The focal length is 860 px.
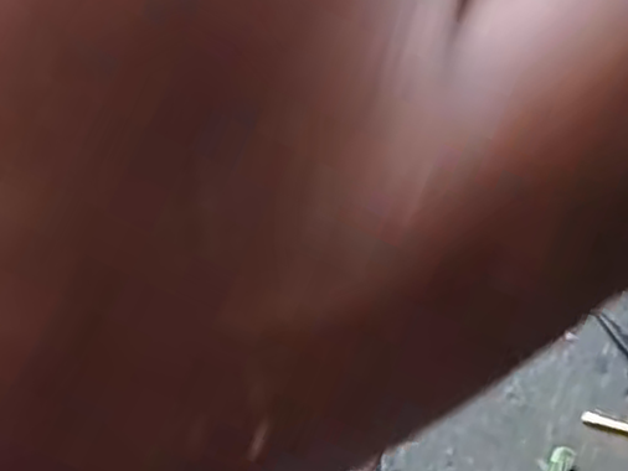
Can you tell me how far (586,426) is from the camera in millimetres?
630

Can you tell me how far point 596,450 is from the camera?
621 mm

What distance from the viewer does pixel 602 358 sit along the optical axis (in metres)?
0.65

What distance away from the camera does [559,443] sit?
625mm

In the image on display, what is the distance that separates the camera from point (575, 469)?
0.62 metres

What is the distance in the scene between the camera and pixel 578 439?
626 millimetres

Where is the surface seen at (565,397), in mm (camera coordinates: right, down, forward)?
(193, 125, 642)

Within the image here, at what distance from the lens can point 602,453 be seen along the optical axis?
62.0 centimetres

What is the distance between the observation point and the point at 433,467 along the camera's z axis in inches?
24.75

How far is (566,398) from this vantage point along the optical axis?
641 mm
